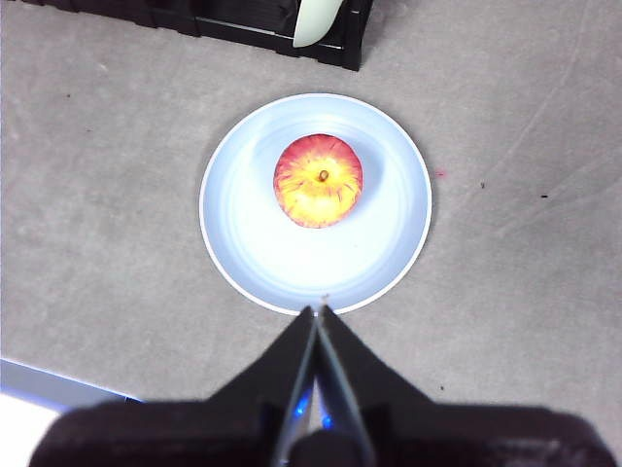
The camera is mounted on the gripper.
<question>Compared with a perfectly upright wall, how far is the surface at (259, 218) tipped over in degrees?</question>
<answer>89°.</answer>
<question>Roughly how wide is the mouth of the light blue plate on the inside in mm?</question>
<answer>188 mm.</answer>
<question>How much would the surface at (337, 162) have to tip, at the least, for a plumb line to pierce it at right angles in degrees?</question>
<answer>10°.</answer>
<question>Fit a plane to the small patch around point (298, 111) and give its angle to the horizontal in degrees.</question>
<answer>55°.</answer>
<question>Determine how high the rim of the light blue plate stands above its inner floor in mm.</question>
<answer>24 mm.</answer>
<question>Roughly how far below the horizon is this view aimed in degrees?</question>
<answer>76°.</answer>
